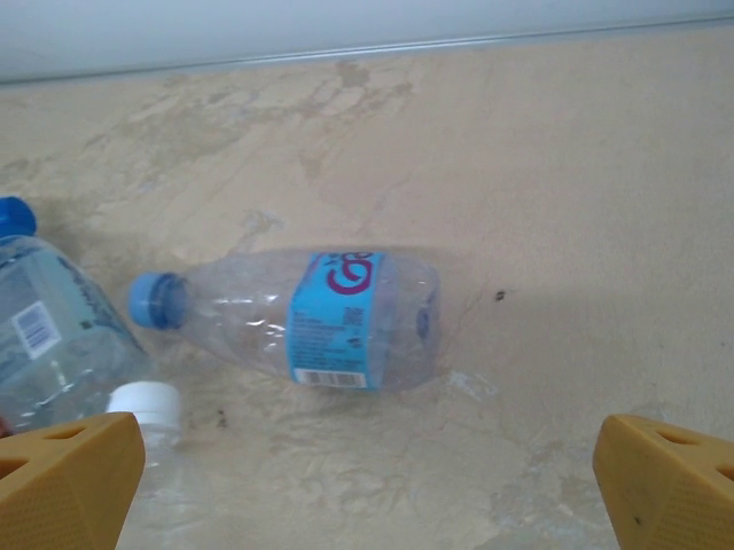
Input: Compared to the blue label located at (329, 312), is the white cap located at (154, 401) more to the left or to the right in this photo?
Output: left
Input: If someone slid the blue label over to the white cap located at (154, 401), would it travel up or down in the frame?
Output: down
